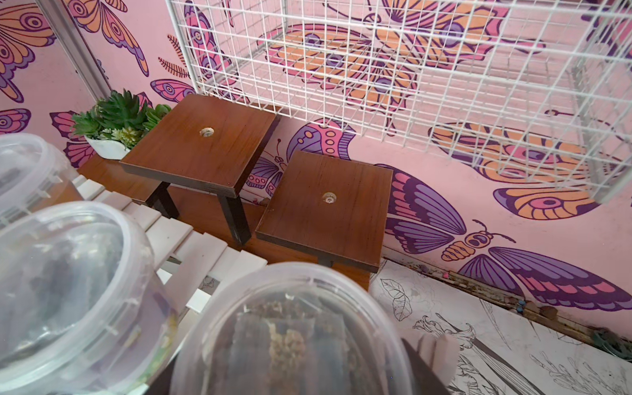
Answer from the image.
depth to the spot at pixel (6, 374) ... 7.3 cm
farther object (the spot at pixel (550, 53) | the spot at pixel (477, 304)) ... the spot at pixel (477, 304)
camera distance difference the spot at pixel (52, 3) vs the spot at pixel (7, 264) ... 38.0 cm
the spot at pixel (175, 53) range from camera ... 46.3 cm
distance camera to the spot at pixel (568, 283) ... 41.0 cm
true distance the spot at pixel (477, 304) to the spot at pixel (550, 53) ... 32.9 cm
